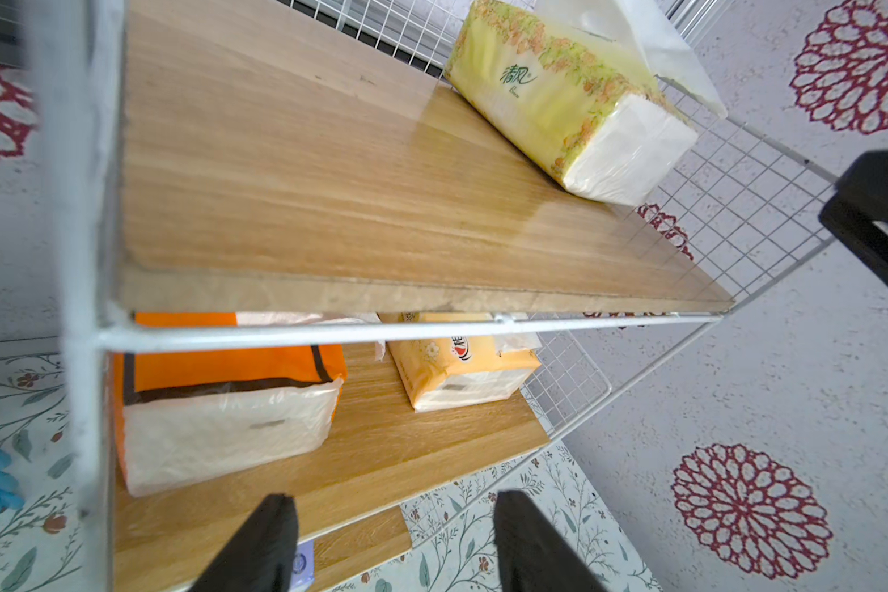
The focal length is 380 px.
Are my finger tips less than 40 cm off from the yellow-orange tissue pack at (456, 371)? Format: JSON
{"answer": true}
